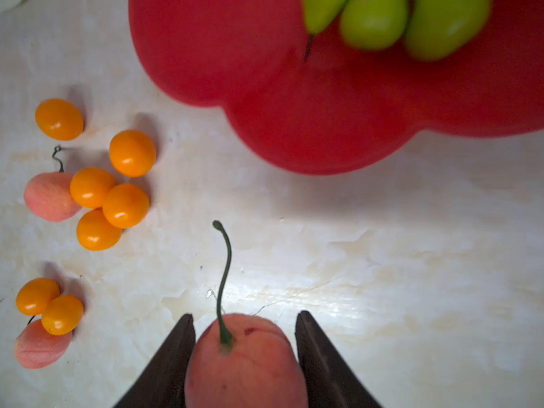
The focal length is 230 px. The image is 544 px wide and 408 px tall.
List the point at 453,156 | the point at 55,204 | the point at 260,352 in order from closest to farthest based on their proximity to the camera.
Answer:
1. the point at 260,352
2. the point at 453,156
3. the point at 55,204

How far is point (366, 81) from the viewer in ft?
0.430

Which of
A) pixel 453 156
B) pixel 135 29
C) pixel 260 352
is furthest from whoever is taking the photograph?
pixel 453 156

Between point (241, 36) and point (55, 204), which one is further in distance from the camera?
point (55, 204)

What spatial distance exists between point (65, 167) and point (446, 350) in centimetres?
32.9

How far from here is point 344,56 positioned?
141 mm

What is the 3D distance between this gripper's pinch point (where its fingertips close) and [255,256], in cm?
7.9

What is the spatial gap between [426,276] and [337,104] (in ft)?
0.368

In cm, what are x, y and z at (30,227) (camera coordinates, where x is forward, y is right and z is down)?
(21.9, -26.1, 2.5)

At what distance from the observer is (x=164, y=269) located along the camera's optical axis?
7.54 inches

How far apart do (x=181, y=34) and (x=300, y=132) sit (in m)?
0.091

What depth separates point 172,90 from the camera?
11.4cm

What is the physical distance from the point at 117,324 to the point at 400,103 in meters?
0.279

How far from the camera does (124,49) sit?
169 mm

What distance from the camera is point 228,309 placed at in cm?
18.5

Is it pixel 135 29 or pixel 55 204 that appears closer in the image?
pixel 135 29

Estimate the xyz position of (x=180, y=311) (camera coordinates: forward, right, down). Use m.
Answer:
(0.195, -0.081, 0.087)

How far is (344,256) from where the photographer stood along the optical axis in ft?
0.529

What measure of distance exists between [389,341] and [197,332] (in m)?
0.145

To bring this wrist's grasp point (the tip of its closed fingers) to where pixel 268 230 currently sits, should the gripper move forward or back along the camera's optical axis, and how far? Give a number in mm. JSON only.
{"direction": "forward", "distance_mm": 73}

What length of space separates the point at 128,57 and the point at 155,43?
0.078 metres

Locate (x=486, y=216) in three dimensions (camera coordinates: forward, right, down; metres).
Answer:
(0.143, 0.118, 0.006)

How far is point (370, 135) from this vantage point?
0.348ft

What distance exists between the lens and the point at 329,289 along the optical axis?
6.55 inches

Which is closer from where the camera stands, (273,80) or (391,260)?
(273,80)

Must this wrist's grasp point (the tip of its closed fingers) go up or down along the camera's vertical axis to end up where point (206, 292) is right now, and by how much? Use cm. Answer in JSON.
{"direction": "down", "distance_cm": 2.2}

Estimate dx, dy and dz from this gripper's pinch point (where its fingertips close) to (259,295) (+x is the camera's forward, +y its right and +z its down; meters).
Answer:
(0.082, 0.002, 0.019)
